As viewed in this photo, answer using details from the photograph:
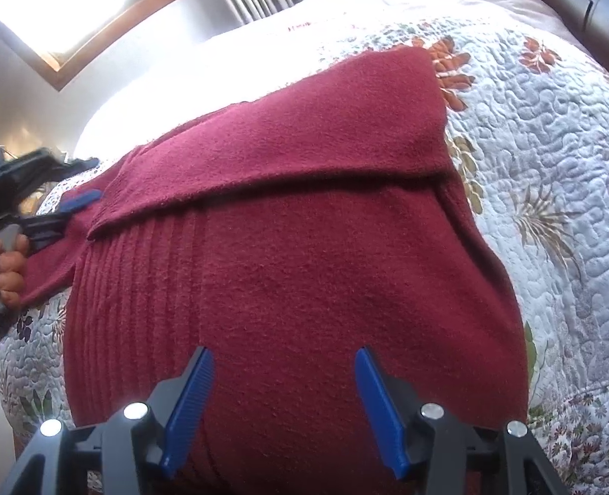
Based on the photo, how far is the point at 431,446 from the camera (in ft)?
0.20

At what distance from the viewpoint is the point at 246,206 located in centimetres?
24.4

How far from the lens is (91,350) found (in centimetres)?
25.5

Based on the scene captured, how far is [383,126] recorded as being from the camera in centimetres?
24.6

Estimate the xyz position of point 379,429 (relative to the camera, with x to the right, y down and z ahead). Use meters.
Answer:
(0.026, 0.058, 0.085)

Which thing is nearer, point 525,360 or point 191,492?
point 525,360

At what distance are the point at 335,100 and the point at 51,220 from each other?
0.35m

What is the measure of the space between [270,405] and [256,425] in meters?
0.02

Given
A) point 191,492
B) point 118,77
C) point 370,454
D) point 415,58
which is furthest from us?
point 118,77

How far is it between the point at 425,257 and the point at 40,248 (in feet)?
1.37

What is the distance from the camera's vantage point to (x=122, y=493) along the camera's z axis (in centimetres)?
4.1

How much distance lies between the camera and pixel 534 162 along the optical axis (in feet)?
0.90

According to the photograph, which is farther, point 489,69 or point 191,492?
point 489,69

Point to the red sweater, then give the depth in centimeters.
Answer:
(308,260), 21.6 centimeters

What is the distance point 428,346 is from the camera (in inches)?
7.15

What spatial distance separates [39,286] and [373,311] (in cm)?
50.1

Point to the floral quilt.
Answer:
[582, 176]

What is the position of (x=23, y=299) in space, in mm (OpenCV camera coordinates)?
(-479, 74, 350)

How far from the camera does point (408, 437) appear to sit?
0.228 ft
